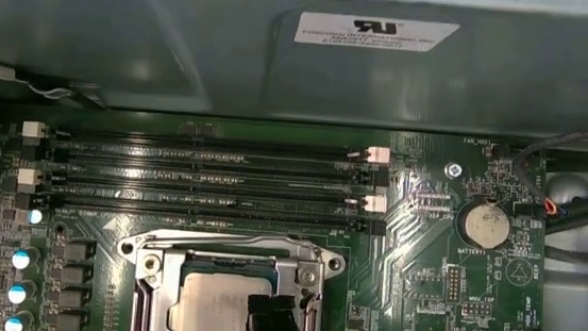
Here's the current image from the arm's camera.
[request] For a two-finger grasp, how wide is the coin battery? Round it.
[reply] 2 cm.
